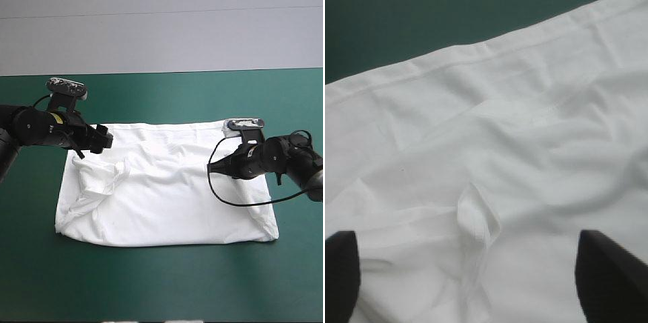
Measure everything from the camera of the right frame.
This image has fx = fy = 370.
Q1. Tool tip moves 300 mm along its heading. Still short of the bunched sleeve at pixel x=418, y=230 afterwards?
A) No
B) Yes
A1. A

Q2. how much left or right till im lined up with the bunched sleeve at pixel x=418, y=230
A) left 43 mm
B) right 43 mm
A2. A

